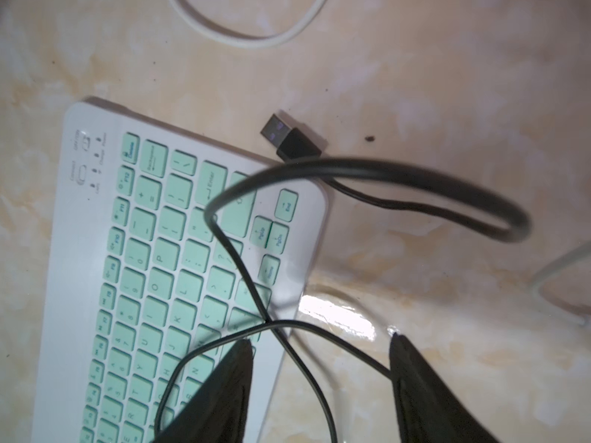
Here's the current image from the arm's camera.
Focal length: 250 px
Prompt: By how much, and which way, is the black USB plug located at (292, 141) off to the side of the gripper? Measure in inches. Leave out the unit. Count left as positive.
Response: 0.6

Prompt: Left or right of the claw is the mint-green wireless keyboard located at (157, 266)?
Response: left

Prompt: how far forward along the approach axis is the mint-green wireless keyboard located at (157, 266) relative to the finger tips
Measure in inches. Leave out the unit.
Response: 2.1

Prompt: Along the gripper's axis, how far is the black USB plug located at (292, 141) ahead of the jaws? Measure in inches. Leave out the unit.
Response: 2.4

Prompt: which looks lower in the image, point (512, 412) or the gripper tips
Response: point (512, 412)

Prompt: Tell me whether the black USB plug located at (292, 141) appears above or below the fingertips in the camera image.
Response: above

